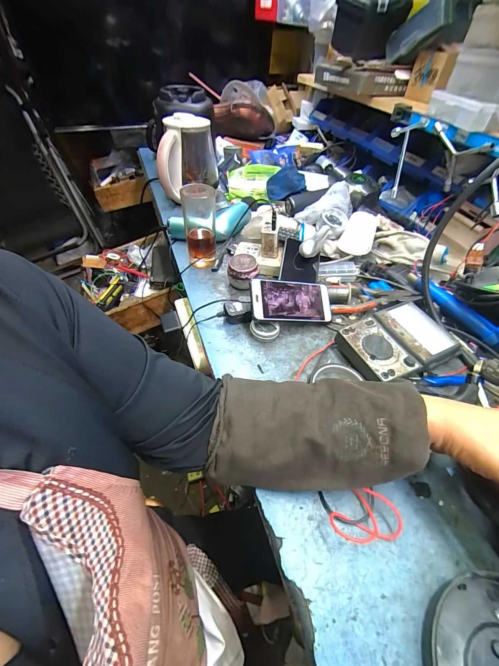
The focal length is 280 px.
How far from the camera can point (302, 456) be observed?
29.1 centimetres

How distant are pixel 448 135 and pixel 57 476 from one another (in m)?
0.79

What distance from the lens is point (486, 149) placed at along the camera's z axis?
479 millimetres

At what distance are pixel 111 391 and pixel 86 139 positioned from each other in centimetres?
162.4

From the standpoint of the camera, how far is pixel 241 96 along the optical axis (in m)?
0.94

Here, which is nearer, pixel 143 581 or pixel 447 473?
pixel 143 581

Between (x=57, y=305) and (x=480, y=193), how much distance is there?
783mm

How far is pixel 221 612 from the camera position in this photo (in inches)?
16.05

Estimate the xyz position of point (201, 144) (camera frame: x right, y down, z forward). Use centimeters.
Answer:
(-12.2, -47.5, 70.2)

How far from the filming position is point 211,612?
0.40 m

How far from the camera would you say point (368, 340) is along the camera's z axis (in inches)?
17.52

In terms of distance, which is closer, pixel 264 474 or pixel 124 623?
pixel 124 623

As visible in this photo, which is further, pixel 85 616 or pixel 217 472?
pixel 217 472

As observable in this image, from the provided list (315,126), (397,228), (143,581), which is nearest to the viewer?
(143,581)

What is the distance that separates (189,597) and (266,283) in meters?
0.44

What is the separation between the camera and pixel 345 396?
298mm

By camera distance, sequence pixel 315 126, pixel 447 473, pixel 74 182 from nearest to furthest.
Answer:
pixel 447 473, pixel 315 126, pixel 74 182

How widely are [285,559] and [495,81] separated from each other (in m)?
0.77

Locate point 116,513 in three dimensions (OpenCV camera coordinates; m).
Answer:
(-0.115, 0.157, 0.242)

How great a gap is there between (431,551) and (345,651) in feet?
0.43

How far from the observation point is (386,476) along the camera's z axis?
291mm

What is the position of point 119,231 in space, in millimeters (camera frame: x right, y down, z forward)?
(-849, -663, 1825)

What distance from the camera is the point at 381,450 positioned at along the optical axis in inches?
11.04
